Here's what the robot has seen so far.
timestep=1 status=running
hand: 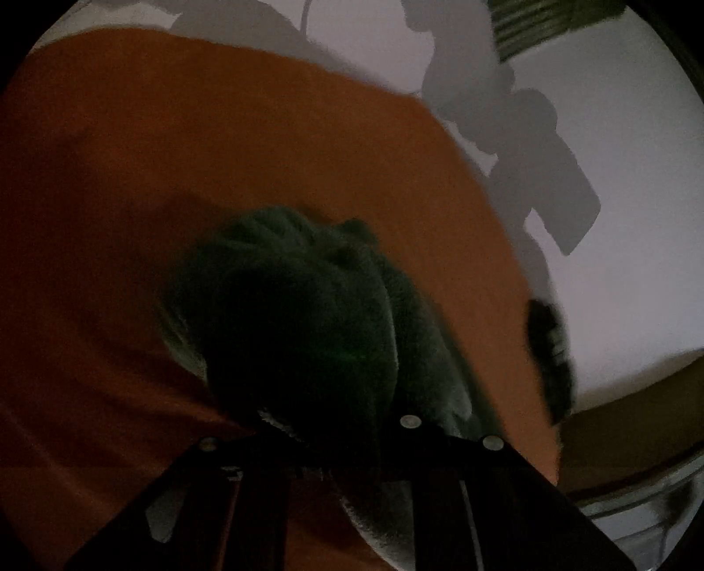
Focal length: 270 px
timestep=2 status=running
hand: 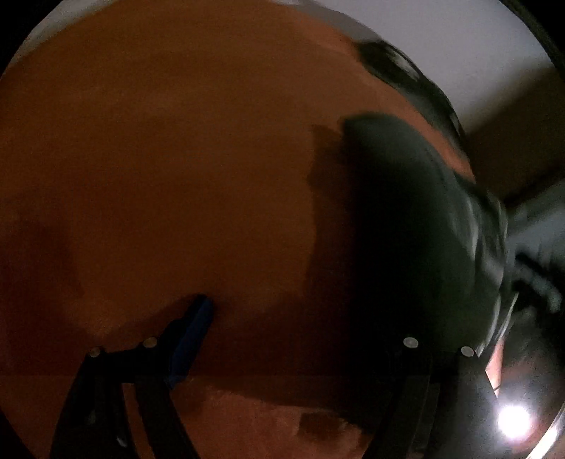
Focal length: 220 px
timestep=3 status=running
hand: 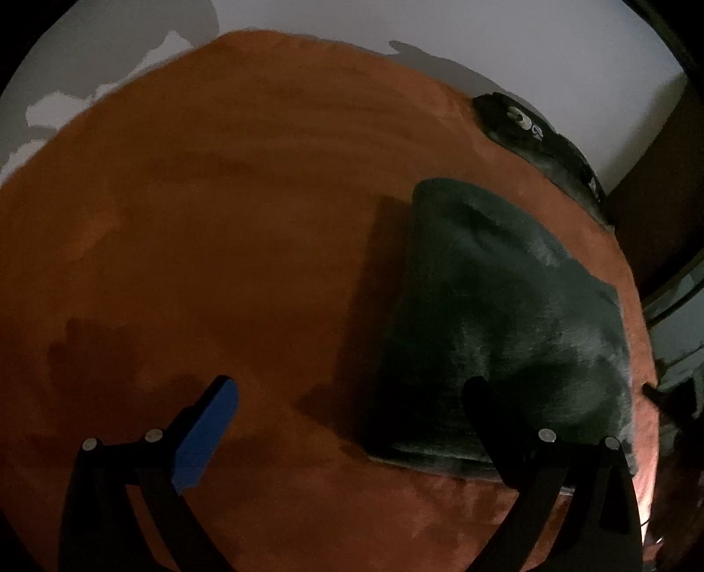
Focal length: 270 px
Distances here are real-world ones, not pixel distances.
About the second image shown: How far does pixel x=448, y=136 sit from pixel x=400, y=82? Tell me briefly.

Straight-line distance, pixel x=400, y=82 to pixel x=448, y=136: 24.6 centimeters.

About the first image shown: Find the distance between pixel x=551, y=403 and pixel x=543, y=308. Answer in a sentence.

As the crow flies, pixel x=551, y=403 to pixel x=543, y=308 is 30.9 centimeters.

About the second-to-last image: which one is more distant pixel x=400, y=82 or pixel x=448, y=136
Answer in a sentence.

Of pixel x=400, y=82 and pixel x=448, y=136, the one sitting further away is pixel x=448, y=136.

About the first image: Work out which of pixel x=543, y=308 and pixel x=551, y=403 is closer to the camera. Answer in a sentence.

The nearer to the camera, of pixel x=543, y=308 and pixel x=551, y=403, is pixel x=551, y=403.

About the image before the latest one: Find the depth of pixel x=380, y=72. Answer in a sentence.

Pixel x=380, y=72 has a depth from the camera of 40.3 centimeters.

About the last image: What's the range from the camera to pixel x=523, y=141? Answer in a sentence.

From the look of it, pixel x=523, y=141 is 46.7 centimeters from the camera.

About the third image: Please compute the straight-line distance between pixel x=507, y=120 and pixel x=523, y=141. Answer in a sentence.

From pixel x=507, y=120 to pixel x=523, y=141 it is 6.6 centimeters.

